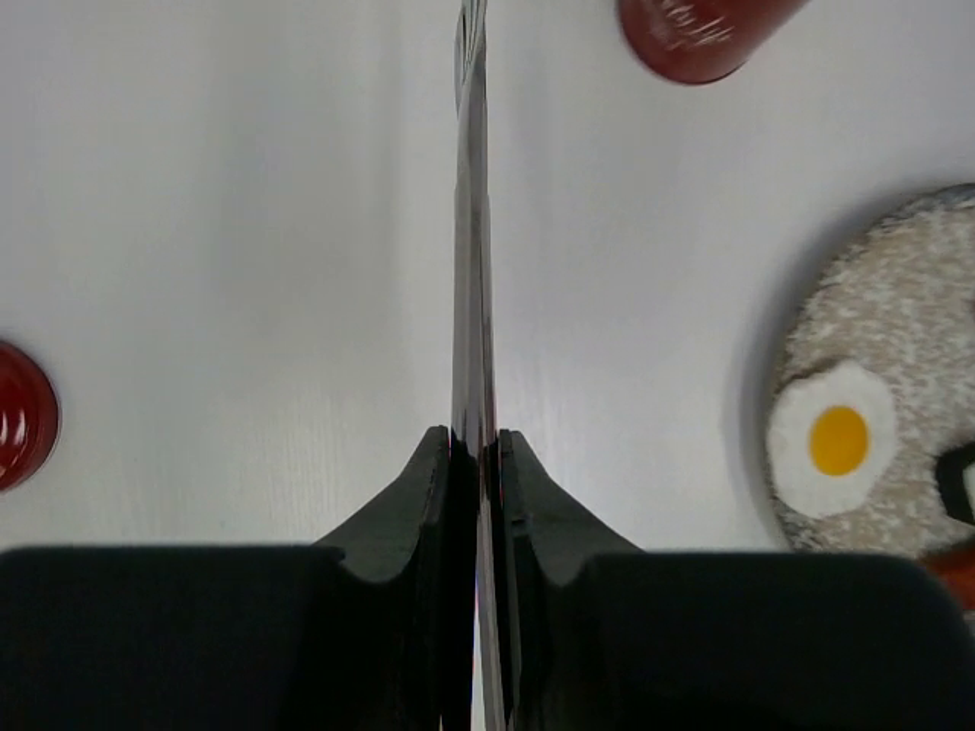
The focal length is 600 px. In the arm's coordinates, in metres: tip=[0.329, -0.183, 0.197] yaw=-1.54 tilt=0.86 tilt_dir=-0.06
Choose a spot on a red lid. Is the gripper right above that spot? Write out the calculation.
Red lid: pixel (28, 402)
Where the gripper would land: (450, 403)
Error right in the image ≈ -0.214 m
Error up in the image ≈ 0.000 m
Image right, in the arm's axes = (cos(yaw), sin(yaw)) = (cos(-1.54), sin(-1.54)) = (0.031, -1.000)
Image up, in the arm's axes = (-sin(yaw), cos(yaw)) = (1.000, 0.031)
Move = error right × image right + error up × image up = -0.214 × (0.031, -1.000) + 0.000 × (1.000, 0.031) = (-0.007, 0.214) m
Target = tip + move = (0.329, -0.183) + (-0.007, 0.214) = (0.322, 0.031) m
Distance to move = √((-0.007)² + 0.214²) = 0.214 m
Lined up (within 0.02 m)? 0.214 ≥ 0.02, so no
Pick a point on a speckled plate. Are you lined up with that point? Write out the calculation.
Speckled plate: pixel (888, 308)
Where the gripper would land: (450, 403)
Error right in the image ≈ 0.255 m
Error up in the image ≈ 0.057 m
Image right, in the arm's axes = (cos(yaw), sin(yaw)) = (cos(-1.54), sin(-1.54)) = (0.031, -1.000)
Image up, in the arm's axes = (-sin(yaw), cos(yaw)) = (1.000, 0.031)
Move = error right × image right + error up × image up = 0.255 × (0.031, -1.000) + 0.057 × (1.000, 0.031) = (0.065, -0.253) m
Target = tip + move = (0.329, -0.183) + (0.065, -0.253) = (0.394, -0.436) m
Distance to move = √(0.065² + (-0.253)²) = 0.261 m
Lined up (within 0.02 m)? 0.261 ≥ 0.02, so no
